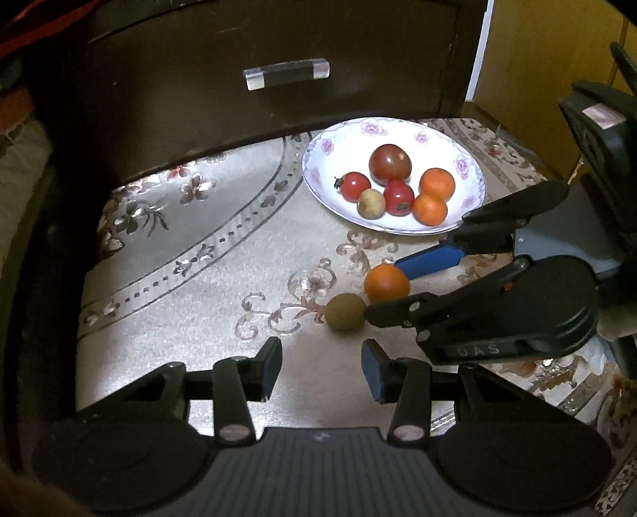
**How far into the scene is point (439, 282), counting from the camera?
(a) 23.3 cm
(b) 12.5 cm**
a

**what depth is point (396, 304) at
(a) 35.9 cm
(b) 150.9 cm
(c) 17.5 cm
(d) 73.6 cm**
c

**Please tell me the depth of point (192, 206) as seen from the camera.
(a) 28.5 cm
(b) 57.9 cm**
a

